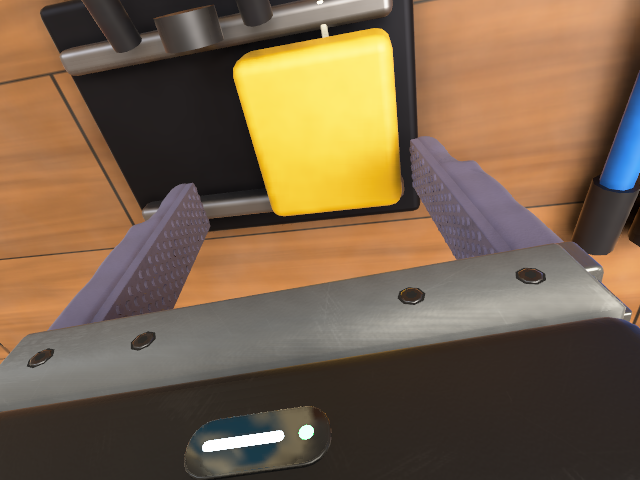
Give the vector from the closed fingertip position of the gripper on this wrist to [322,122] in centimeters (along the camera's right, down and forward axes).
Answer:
(0.8, -2.3, -2.1)

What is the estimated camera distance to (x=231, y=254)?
11.11 inches

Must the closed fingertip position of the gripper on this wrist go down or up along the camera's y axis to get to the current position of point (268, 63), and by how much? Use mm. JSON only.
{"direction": "up", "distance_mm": 43}

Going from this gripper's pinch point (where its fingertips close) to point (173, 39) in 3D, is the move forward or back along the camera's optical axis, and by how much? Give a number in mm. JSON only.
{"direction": "back", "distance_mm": 38}

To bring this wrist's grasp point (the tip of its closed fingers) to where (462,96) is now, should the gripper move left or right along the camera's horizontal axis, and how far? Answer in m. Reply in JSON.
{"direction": "right", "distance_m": 0.082}

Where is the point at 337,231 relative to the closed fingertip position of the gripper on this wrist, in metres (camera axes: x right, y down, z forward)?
(0.019, 0.020, 0.078)

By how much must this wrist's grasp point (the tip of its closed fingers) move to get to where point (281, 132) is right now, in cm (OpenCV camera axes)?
(-0.9, -2.0, -1.7)

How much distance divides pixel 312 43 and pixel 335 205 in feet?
0.230

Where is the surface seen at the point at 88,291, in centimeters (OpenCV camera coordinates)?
(-6.8, 1.5, 11.3)

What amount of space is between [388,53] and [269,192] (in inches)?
3.15

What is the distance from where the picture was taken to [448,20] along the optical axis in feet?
0.602

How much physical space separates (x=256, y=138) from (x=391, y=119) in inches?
2.30

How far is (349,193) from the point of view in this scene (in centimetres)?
18.2

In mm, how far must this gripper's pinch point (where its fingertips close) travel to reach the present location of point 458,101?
95

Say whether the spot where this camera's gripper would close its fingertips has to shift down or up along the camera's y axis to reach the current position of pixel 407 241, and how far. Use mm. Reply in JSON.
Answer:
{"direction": "down", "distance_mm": 27}

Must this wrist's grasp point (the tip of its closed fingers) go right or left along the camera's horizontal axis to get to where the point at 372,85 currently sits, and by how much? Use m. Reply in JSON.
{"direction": "right", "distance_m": 0.028}

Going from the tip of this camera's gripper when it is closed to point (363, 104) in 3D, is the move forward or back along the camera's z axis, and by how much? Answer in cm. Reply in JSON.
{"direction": "back", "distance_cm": 2.7}

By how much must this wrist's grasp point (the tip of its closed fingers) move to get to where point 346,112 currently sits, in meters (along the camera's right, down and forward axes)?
(0.018, -0.026, -0.024)

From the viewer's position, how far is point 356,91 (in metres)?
0.154

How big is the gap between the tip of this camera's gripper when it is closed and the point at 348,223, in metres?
0.079
